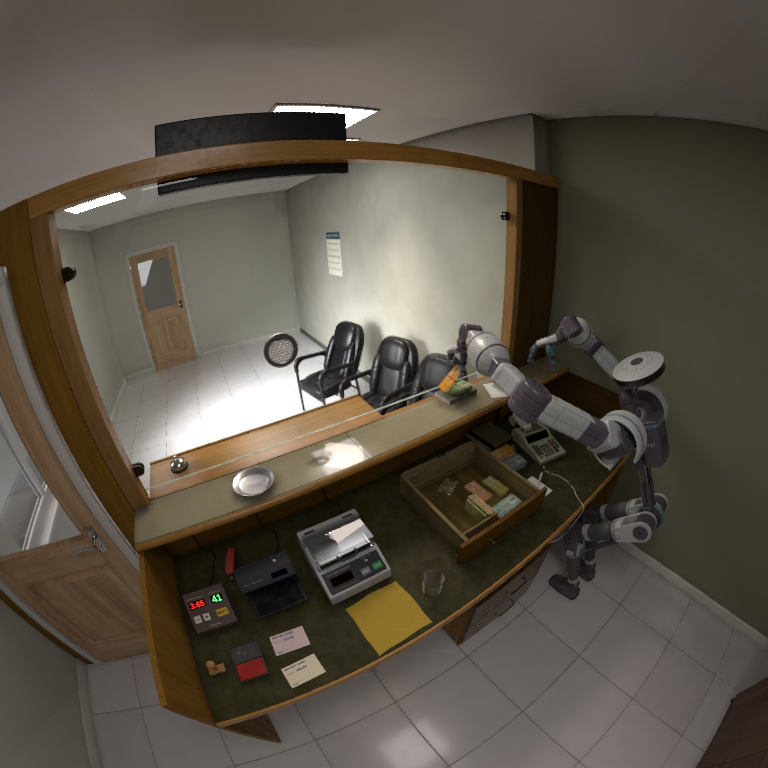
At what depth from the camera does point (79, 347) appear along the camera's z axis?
756 millimetres

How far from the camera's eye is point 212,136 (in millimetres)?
770

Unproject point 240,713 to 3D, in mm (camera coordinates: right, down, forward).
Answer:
(-444, 1020, 633)

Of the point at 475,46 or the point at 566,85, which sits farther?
the point at 566,85

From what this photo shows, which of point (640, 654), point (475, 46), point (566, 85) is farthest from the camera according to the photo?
point (640, 654)

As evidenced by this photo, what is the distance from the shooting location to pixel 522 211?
1493 mm

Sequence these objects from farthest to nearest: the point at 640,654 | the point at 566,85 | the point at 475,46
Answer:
the point at 640,654, the point at 566,85, the point at 475,46

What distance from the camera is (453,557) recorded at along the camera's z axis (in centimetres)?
120.5

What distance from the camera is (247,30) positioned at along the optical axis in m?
0.545

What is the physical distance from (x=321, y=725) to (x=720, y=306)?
2.752 meters

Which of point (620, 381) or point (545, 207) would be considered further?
point (545, 207)

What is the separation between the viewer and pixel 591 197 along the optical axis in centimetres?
143.1

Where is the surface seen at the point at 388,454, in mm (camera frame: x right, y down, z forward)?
(18, 278, 1325)

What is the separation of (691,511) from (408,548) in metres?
1.686

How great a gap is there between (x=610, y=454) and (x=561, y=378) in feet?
3.258

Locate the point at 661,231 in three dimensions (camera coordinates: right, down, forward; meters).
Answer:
(1.365, -0.750, 1.166)

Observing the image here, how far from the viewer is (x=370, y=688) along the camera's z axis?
4.049 feet

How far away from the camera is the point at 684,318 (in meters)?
1.203

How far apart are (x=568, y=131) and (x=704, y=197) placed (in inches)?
33.41

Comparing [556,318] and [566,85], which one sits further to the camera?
[556,318]

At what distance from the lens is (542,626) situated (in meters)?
1.443

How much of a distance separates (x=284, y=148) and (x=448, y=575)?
1.579 meters

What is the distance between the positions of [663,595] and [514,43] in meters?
2.935
